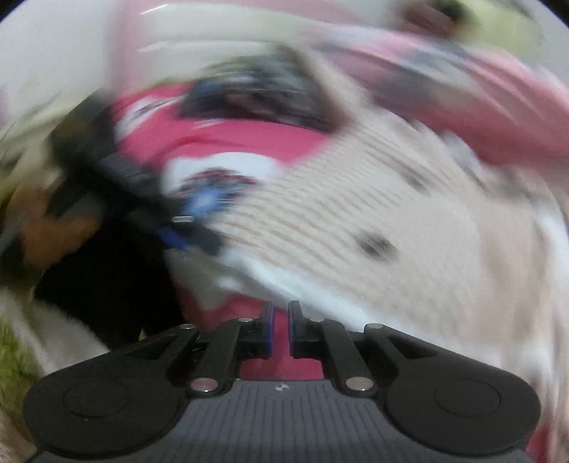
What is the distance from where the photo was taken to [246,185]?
0.285 m

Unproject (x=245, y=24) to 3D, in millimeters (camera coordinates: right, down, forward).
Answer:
(-163, -998, 885)

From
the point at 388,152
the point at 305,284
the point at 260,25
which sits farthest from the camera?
the point at 260,25

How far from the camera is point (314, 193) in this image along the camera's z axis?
0.256 meters

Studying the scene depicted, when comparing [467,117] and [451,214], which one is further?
[467,117]

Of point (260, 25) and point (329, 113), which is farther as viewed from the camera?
point (260, 25)

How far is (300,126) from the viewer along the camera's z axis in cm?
51.0

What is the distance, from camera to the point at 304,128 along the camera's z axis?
50.1 centimetres

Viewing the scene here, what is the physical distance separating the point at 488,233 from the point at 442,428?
31.7cm

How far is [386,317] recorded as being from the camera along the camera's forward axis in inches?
6.39

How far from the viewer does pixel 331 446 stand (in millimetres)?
39

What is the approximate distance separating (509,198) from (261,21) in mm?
1220

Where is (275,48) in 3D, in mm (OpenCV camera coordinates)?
(-15, -473, 515)

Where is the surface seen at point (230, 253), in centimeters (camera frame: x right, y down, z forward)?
(-3.8, 0.6, 19.7)

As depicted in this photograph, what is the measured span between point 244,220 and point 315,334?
143 mm

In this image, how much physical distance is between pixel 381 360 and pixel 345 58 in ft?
2.569

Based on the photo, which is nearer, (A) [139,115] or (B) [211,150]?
(B) [211,150]

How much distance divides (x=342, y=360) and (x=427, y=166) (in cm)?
37.2

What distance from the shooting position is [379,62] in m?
0.534

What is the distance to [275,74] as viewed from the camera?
48.0 centimetres

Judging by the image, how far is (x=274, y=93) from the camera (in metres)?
0.479

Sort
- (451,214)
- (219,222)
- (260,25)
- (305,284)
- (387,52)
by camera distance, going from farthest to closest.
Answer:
(260,25) → (387,52) → (451,214) → (219,222) → (305,284)

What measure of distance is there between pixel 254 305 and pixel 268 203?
9.3cm
